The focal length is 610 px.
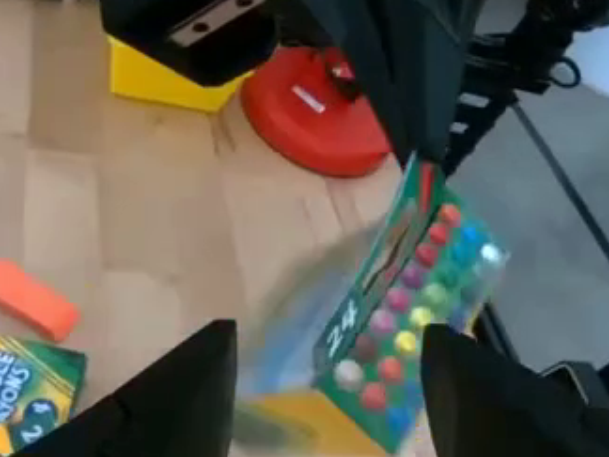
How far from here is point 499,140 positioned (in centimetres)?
261.0

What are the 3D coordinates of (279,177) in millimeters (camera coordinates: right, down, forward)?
(-22, -42, 505)

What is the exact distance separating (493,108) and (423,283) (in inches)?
27.64

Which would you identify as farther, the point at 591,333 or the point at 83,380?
the point at 591,333

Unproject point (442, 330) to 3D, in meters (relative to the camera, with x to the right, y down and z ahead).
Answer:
(0.023, 0.017, 0.102)

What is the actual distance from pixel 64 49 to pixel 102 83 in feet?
0.15

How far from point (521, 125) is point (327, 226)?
8.299 ft

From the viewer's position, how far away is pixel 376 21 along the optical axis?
178mm

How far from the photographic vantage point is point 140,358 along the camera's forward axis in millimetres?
352

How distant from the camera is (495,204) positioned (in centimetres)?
229.3

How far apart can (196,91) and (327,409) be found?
0.40 m

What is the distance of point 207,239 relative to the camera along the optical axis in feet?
1.41

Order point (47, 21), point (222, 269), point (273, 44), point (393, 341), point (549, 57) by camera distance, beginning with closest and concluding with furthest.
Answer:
point (393, 341) < point (273, 44) < point (222, 269) < point (47, 21) < point (549, 57)

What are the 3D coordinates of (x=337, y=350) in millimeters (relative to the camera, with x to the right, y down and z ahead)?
(7, 28, 137)

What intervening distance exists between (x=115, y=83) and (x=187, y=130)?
0.07m

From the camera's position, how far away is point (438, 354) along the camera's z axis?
9.7cm

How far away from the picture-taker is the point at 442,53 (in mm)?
171

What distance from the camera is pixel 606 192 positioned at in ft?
8.88

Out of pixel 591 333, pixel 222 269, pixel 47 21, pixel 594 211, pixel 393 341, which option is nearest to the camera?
pixel 393 341

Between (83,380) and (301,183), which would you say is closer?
(83,380)

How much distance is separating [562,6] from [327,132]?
1.327ft

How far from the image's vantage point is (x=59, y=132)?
43.3cm
